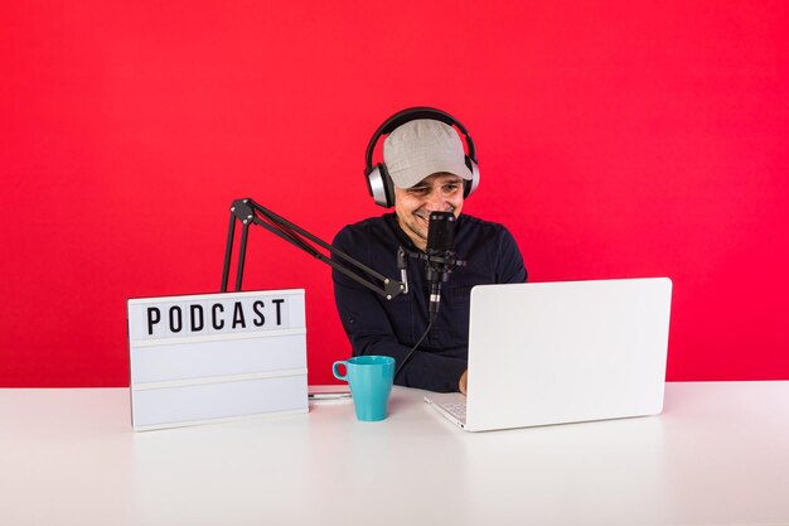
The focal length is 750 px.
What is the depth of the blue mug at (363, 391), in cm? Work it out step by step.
Edge pixels: (363, 355), (363, 421)
Real span across the line of sight: about 11.6 cm
Apparent span = 421 - 355 = 66 px
Distance = focal length * real span / apparent span = 750 * 11.6 / 66 = 131.8 cm
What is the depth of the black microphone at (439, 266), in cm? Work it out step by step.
Edge pixels: (436, 211), (435, 319)
Real span across the line of sight: about 19.3 cm
Apparent span = sqrt((436 - 435)^2 + (319 - 211)^2) = 108 px
Distance = focal length * real span / apparent span = 750 * 19.3 / 108 = 134.0 cm
